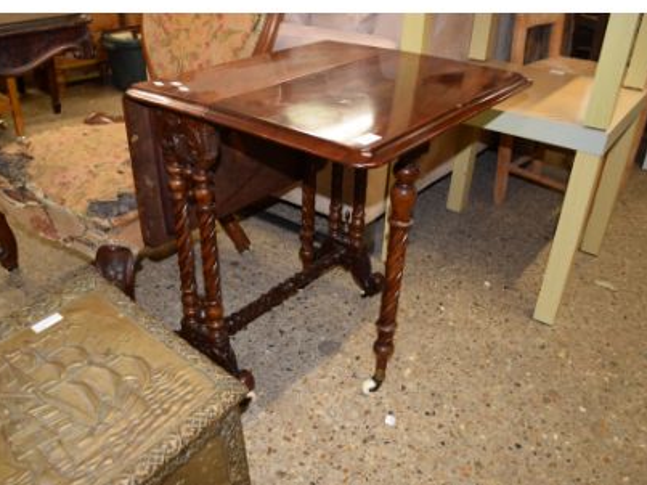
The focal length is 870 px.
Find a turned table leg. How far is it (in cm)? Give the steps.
Pixel: (198, 180)
Edge pixels: (179, 116), (249, 389)
Apparent size = √((249 − 179)² + (389 − 116)²) = 282 px
Real size ≈ 65.8 cm
Distance = focal length × real size ÷ apparent size = 870 × 65.8 ÷ 282 = 203.0 cm
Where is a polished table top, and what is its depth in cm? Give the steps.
Pixel: (336, 97)
Edge pixels: (127, 93), (528, 84)
Apparent size = √((528 − 127)² + (93 − 84)²) = 401 px
Real size ≈ 88.4 cm
Distance = focal length × real size ÷ apparent size = 870 × 88.4 ÷ 401 = 191.8 cm
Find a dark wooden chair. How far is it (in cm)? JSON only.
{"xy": [101, 169], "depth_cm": 246.1}
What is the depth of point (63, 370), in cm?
181.0
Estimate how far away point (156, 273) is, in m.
2.87
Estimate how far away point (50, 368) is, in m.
1.81
